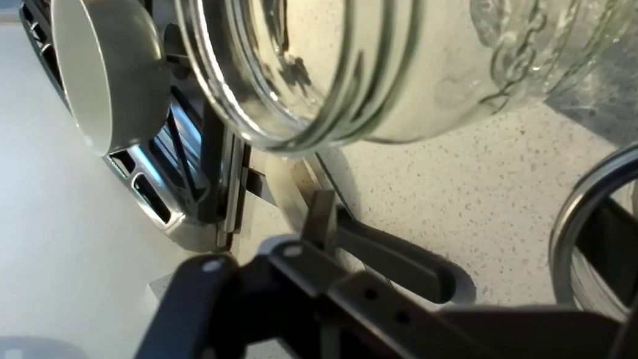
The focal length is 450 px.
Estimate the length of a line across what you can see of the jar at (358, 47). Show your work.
Real size ~ 15.9 cm
Opposite edges: (186, 47), (604, 47)
Apparent size = 604 - 186 = 418 px
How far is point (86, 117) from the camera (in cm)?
51.2
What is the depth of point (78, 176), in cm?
63.6
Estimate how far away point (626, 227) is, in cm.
13.1
